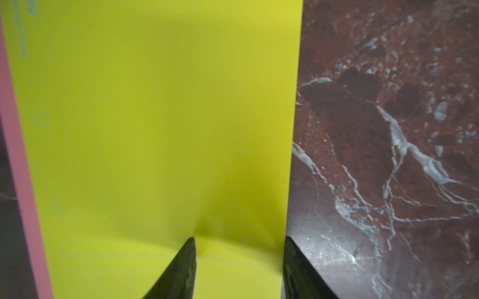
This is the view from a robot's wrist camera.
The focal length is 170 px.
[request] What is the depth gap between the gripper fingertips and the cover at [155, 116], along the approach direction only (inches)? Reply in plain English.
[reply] The remaining forward travel before the fingers are even with the cover at [155, 116] is 0.8in.
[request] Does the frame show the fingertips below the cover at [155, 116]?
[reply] Yes.
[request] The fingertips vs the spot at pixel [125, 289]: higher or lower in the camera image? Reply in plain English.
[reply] The fingertips are higher in the camera image.
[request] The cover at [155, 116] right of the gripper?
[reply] No.
